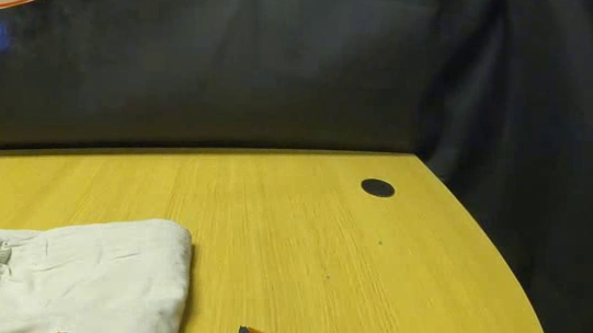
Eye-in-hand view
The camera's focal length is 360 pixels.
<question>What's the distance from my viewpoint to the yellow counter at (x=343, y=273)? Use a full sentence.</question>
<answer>The yellow counter at (x=343, y=273) appears at a camera distance of 0.370 metres.</answer>
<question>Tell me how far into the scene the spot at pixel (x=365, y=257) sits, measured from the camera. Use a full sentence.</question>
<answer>The distance between the camera and the spot at pixel (x=365, y=257) comes out to 0.399 metres.</answer>
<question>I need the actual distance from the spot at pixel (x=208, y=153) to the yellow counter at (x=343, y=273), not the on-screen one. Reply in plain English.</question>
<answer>Straight-line distance, the spot at pixel (x=208, y=153) to the yellow counter at (x=343, y=273): 0.373 metres.</answer>
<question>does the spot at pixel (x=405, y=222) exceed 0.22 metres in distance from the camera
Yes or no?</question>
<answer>yes</answer>
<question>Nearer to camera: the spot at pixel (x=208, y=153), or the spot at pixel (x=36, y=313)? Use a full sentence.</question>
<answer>In this photo, of the spot at pixel (x=208, y=153) and the spot at pixel (x=36, y=313), the one closer to the camera is the spot at pixel (x=36, y=313).</answer>
